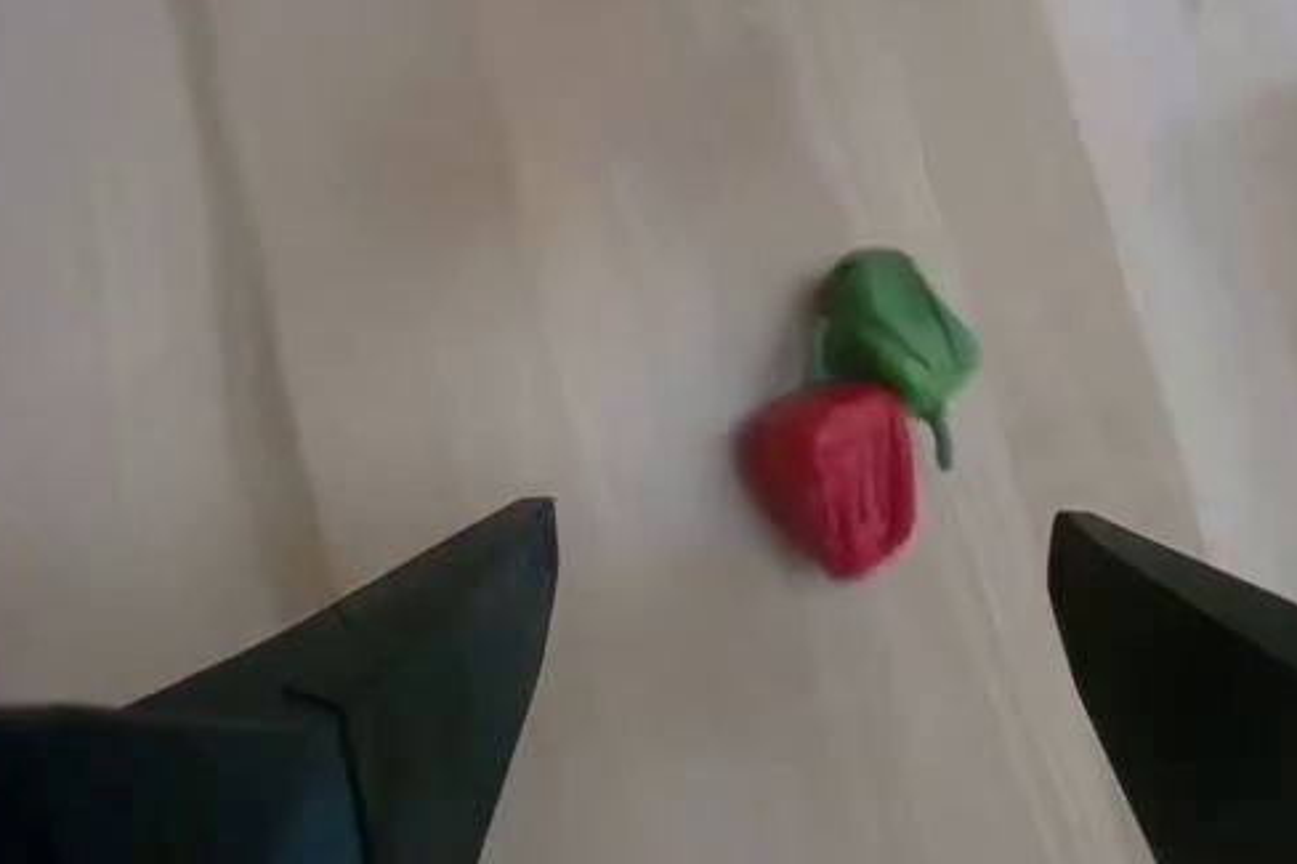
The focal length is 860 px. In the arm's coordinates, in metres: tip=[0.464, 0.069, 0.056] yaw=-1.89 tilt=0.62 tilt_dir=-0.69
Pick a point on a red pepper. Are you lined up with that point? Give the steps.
Red pepper: at (825, 442)
Spot straight below the gripper: (712, 547)
Offset right in the picture ~ 0.015 m
Offset up in the picture ~ 0.018 m
Picture right, in the arm's axes = (cos(yaw), sin(yaw)) = (cos(-1.89), sin(-1.89)) = (-0.314, -0.949)
Picture up, in the arm's axes = (-sin(yaw), cos(yaw)) = (0.949, -0.314)
Move = offset right * picture right + offset up * picture up = 0.015 * (-0.314, -0.949) + 0.018 * (0.949, -0.314) = (0.012, -0.020) m
Goal = tip + move = (0.464, 0.069) + (0.012, -0.020) = (0.476, 0.049) m
Distance to move = sqrt(0.012**2 + (-0.020)**2) = 0.023 m
Lined up (within 0.02 m)? 0.023 >= 0.02, so no
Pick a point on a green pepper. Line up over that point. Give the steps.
Green pepper: at (897, 344)
Spot straight below the gripper: (712, 547)
Offset right in the picture ~ 0.030 m
Offset up in the picture ~ 0.037 m
Picture right, in the arm's axes = (cos(yaw), sin(yaw)) = (cos(-1.89), sin(-1.89)) = (-0.314, -0.949)
Picture up, in the arm's axes = (-sin(yaw), cos(yaw)) = (0.949, -0.314)
Move = offset right * picture right + offset up * picture up = 0.030 * (-0.314, -0.949) + 0.037 * (0.949, -0.314) = (0.026, -0.040) m
Goal = tip + move = (0.464, 0.069) + (0.026, -0.040) = (0.490, 0.029) m
Distance to move = sqrt(0.026**2 + (-0.040)**2) = 0.048 m
Lined up already (within 0.02 m)? 0.048 >= 0.02, so no
